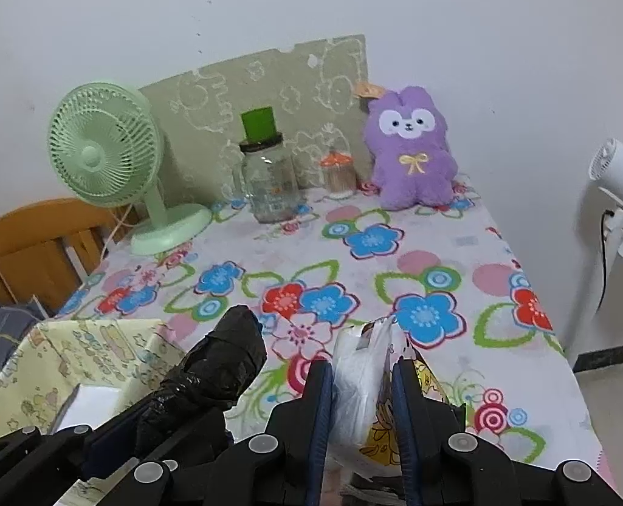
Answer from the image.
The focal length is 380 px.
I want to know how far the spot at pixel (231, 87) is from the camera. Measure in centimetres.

65.2 cm

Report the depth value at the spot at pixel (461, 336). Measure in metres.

0.327 m

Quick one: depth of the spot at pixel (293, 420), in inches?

3.4 in

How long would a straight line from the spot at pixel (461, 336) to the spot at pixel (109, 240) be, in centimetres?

84.5 cm

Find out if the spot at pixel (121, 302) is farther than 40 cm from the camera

Yes

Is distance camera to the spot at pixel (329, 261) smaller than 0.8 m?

Yes

